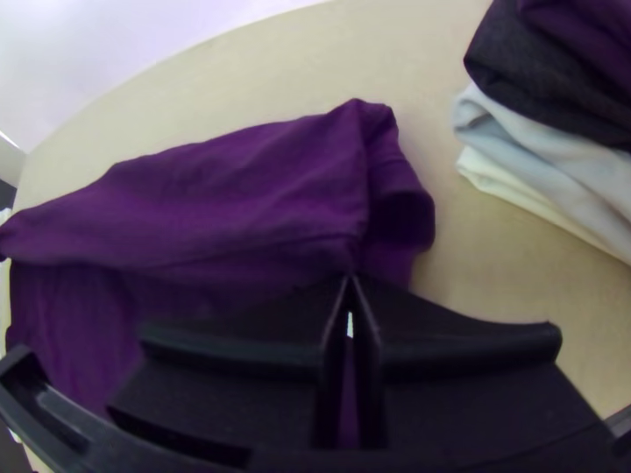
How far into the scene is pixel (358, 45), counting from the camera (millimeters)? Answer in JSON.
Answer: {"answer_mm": 200}
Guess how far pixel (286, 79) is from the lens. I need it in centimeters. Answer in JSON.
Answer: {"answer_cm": 21.1}
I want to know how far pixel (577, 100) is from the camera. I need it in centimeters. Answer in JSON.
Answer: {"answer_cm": 6.8}
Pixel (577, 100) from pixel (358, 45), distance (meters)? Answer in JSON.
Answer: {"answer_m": 0.178}
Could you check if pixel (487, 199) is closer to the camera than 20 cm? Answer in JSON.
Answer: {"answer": true}
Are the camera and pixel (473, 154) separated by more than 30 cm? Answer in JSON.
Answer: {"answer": false}
